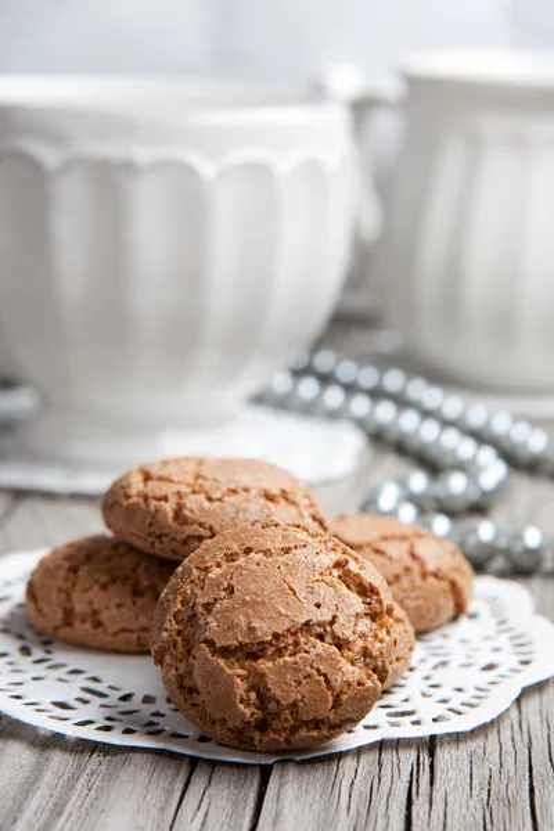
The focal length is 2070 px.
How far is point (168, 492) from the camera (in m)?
0.424
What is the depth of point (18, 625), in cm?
44.0
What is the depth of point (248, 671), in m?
0.379
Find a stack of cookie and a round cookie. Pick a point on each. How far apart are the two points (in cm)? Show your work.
Stack of cookie: pixel (251, 596), depth: about 38.5 cm
Round cookie: pixel (274, 637), depth: about 38.1 cm
Gap across the image: about 0.9 cm
Depth gap = 38.5 - 38.1 = 0.4 cm
Total distance = sqrt(gap across the image^2 + depth gap^2) = sqrt(0.9^2 + 0.4^2) = 1.0 cm
